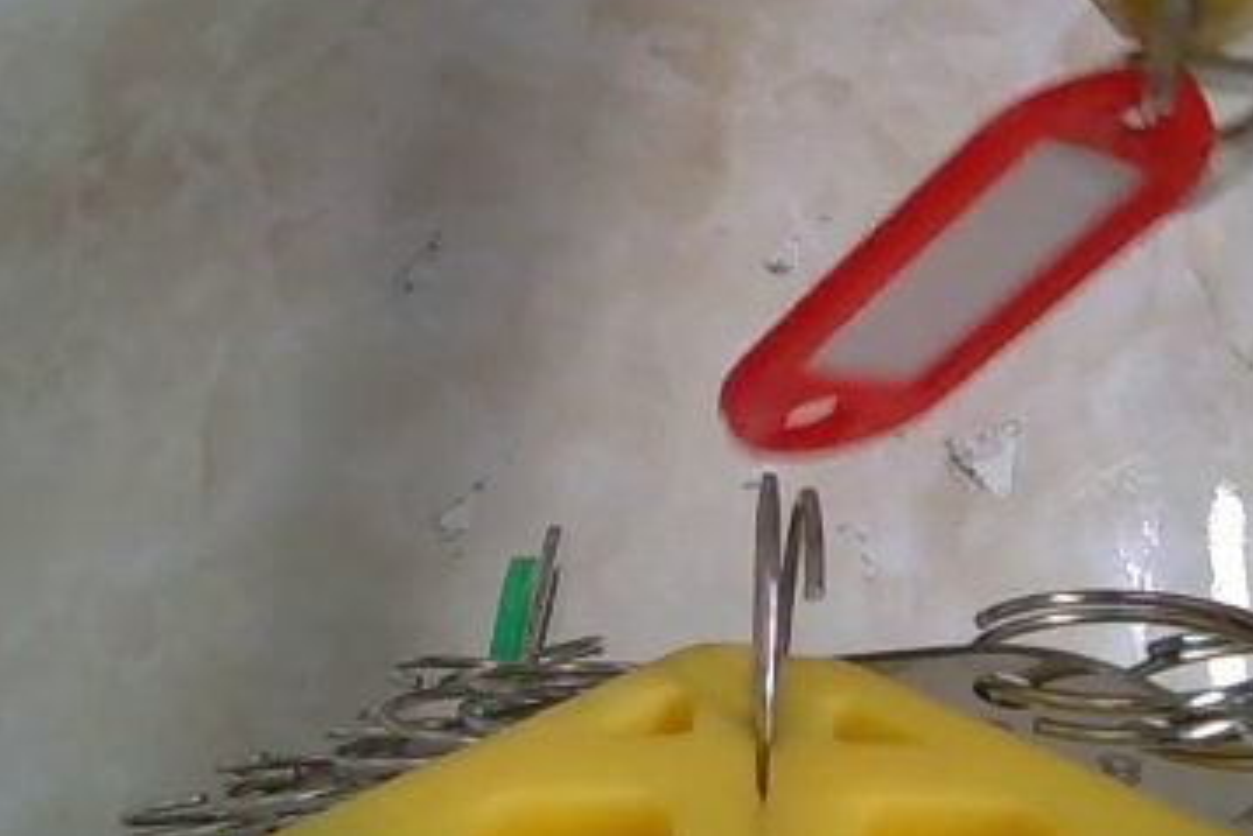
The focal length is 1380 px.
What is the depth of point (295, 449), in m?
0.248
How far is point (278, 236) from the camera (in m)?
0.273
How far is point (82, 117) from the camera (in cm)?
28.5
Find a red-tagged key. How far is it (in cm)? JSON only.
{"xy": [1069, 176], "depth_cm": 9.8}
